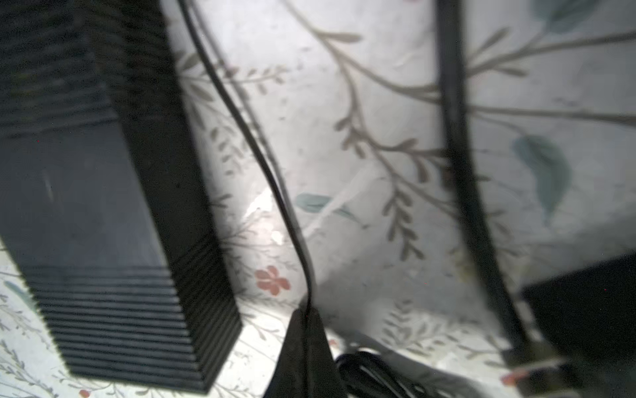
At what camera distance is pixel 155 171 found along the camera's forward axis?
64 millimetres

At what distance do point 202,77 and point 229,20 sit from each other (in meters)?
0.018

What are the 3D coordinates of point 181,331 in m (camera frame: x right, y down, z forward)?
(-0.041, 0.042, 0.073)

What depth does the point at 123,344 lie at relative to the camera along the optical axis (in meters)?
0.080

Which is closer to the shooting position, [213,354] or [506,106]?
[506,106]

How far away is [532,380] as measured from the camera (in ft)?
0.227

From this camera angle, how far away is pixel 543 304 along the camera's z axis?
68 mm

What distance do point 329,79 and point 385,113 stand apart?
0.75 inches

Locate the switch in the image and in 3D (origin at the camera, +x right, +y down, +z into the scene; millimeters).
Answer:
(103,206), at (-58, 3, 63)

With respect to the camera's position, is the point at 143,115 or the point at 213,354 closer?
the point at 143,115

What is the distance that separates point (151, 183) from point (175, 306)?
3.7 cm

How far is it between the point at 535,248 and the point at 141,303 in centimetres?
12.8

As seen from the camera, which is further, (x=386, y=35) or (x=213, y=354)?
(x=213, y=354)

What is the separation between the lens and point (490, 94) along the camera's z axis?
2.37 inches

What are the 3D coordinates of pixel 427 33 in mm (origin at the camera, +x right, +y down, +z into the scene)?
(32, -39, 59)

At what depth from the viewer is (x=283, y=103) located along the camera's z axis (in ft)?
0.232

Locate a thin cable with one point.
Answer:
[254,144]

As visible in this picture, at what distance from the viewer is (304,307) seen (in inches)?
3.72

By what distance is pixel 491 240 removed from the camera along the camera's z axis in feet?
0.227
